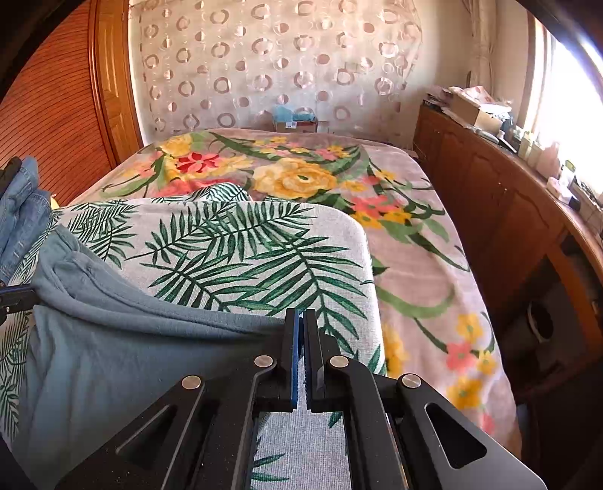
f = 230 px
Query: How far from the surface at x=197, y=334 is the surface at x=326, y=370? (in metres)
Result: It comes to 0.087 metres.
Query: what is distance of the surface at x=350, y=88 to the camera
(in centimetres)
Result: Close to 131.5 centimetres.
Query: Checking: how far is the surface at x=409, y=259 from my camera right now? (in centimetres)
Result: 53.3 centimetres from the camera.
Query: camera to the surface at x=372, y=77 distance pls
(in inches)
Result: 48.0 inches.
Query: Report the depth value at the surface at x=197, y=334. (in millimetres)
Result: 126 millimetres, roughly.
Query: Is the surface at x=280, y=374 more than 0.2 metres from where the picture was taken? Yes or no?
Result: no
